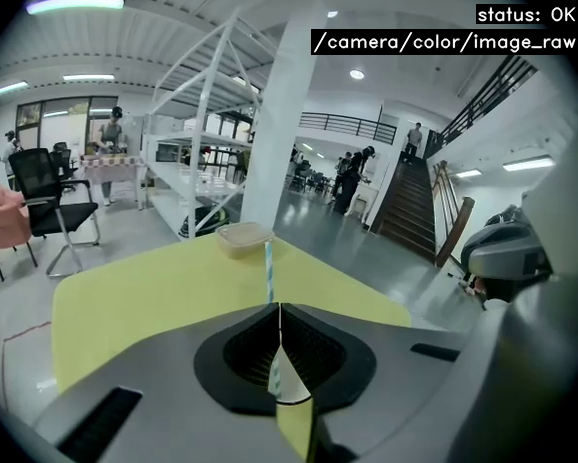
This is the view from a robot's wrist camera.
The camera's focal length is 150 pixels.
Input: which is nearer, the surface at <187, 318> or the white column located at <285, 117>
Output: The surface at <187, 318>
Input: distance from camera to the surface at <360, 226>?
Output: 8.9 feet
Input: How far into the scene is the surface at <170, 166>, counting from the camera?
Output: 5.4 feet
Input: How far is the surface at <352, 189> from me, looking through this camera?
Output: 10.0 feet
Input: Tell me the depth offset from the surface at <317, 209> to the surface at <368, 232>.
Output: -1.6 feet
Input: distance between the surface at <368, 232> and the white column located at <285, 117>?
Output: 7.6 feet
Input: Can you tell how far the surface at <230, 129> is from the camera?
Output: 18.1 feet
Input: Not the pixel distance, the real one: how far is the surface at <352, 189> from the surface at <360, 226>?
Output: 2.9 feet
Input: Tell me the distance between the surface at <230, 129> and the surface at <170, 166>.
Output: 17.8 feet
